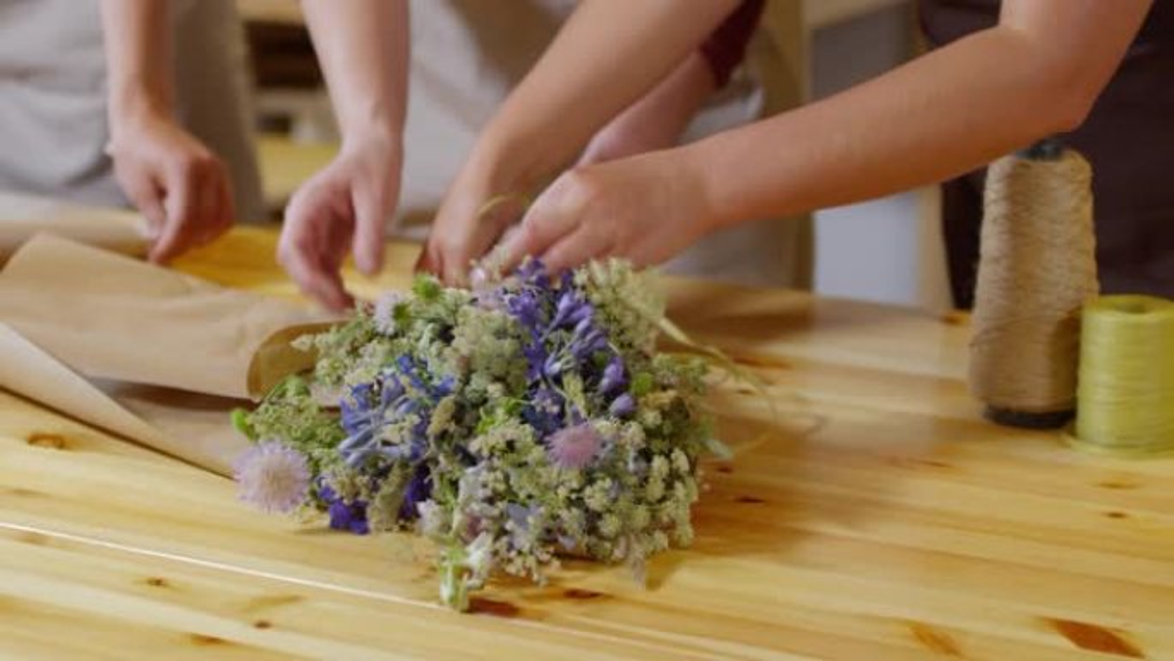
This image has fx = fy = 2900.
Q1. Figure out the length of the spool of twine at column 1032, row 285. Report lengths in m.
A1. Around 0.18 m.

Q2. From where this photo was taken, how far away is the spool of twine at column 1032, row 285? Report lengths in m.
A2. Around 1.82 m.

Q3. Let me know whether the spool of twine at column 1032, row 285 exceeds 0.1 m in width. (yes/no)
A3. No.

